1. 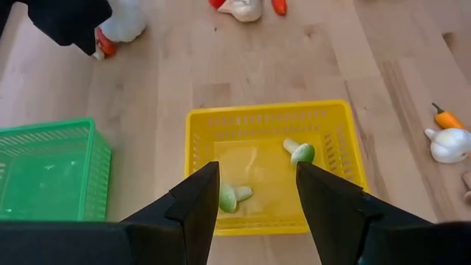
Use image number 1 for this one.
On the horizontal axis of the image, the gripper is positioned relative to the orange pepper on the left.
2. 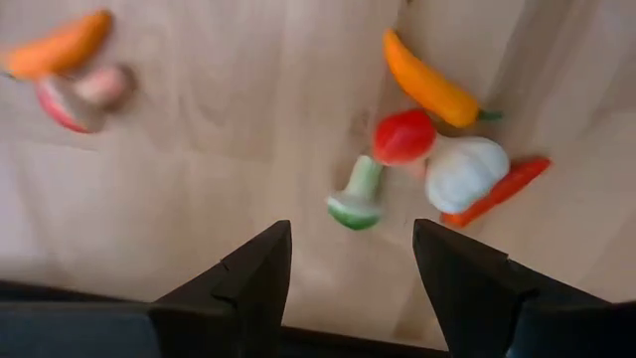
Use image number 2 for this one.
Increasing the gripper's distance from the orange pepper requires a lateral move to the left.
